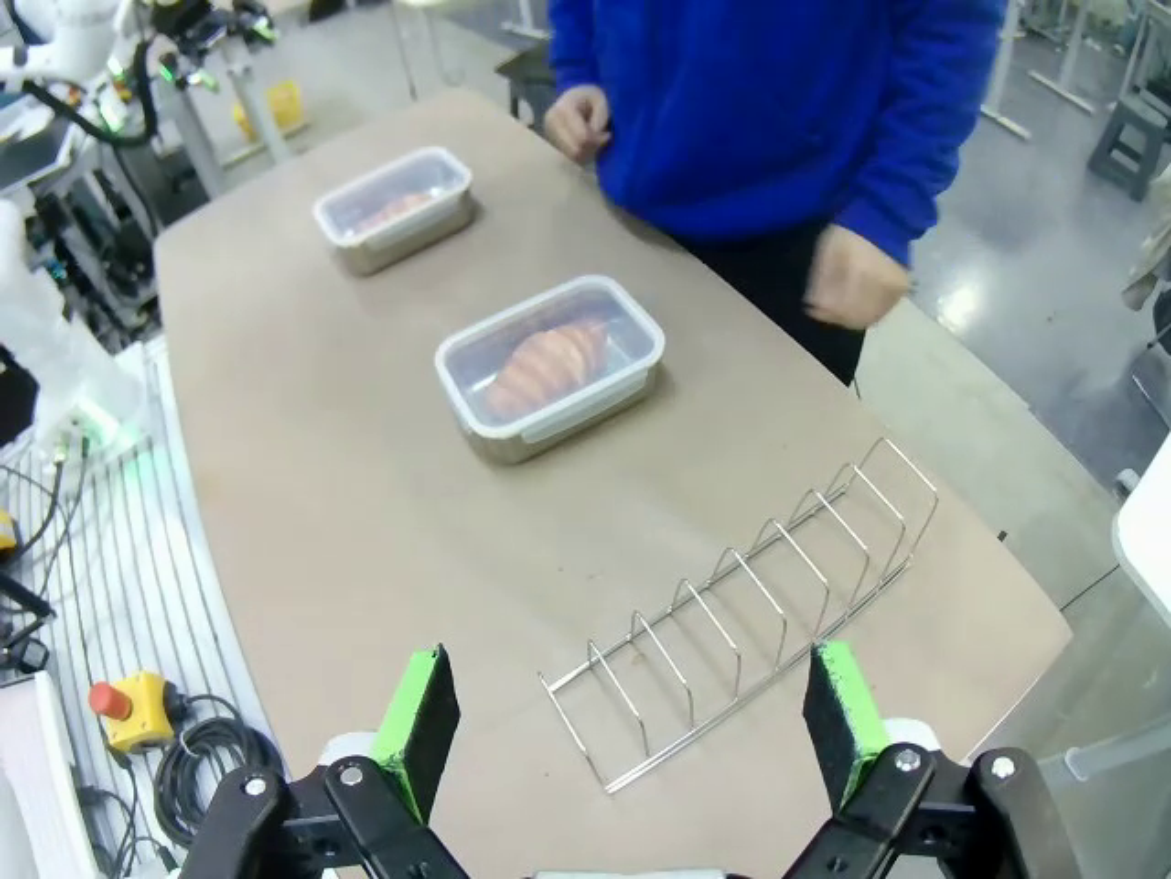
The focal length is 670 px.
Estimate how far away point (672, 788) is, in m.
0.426
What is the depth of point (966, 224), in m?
2.029
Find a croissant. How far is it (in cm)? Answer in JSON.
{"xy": [555, 361], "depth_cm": 60.9}
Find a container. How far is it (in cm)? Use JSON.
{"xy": [608, 325], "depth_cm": 64.6}
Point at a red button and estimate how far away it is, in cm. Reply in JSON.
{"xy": [112, 704], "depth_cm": 53.1}
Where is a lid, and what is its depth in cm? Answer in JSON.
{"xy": [388, 196], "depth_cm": 80.7}
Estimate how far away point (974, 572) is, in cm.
48.6
